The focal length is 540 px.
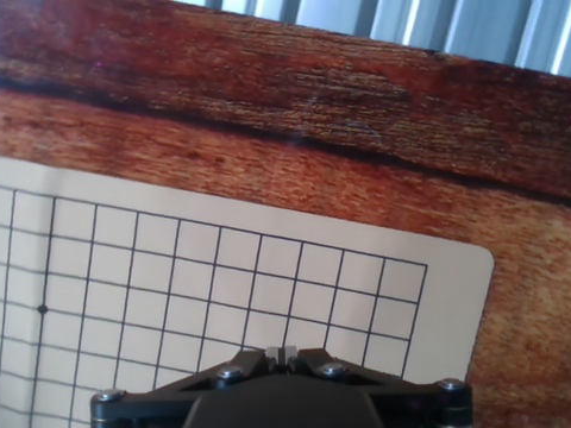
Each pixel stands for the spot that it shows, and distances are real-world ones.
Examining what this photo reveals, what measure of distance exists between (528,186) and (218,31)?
0.188 m

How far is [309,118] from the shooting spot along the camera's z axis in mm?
293

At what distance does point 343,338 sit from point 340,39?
16.7cm

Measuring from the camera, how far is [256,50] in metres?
0.288

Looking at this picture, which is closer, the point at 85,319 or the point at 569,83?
the point at 569,83

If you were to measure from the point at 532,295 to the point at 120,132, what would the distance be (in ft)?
0.814

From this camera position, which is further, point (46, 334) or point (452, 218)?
point (46, 334)

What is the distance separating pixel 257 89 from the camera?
0.292 m

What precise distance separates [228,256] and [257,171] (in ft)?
0.169

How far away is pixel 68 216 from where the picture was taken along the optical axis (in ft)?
1.013

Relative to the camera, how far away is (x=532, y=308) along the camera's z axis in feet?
1.000

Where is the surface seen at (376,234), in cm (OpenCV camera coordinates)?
(5.1, 1.2, 30.2)

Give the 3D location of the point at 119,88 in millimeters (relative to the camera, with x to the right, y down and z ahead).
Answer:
(-91, -69, 295)

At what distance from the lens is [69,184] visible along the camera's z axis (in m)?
0.306

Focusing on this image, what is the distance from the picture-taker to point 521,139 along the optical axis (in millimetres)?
289

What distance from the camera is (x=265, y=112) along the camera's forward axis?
0.294 m

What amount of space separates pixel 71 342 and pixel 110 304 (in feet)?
0.111

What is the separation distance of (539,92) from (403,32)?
0.079m

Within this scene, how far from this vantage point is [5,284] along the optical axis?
318 millimetres

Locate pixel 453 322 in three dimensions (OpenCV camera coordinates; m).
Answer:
(0.096, 0.062, 0.308)

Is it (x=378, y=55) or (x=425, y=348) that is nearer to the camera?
(x=378, y=55)
